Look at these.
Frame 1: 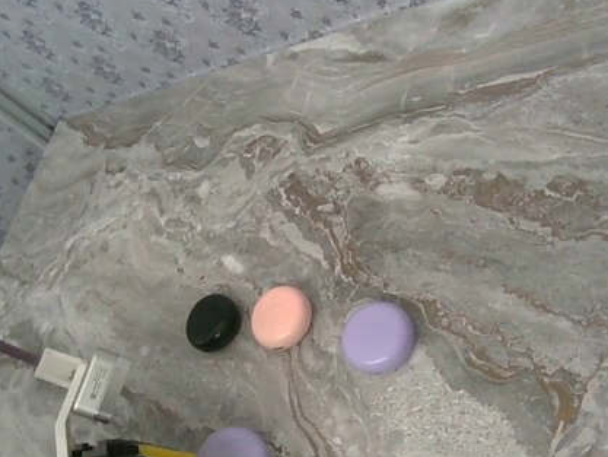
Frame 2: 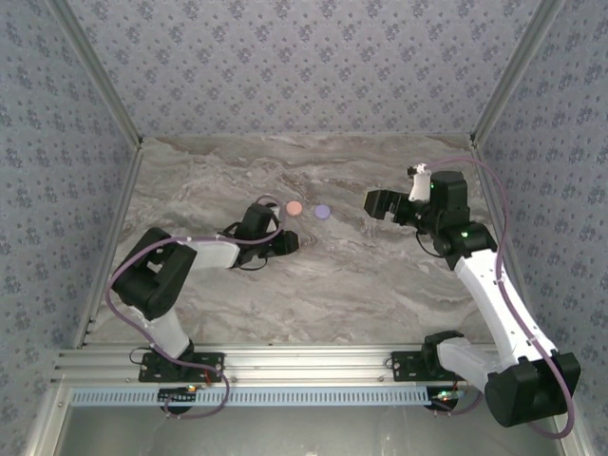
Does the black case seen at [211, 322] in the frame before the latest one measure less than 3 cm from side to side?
No

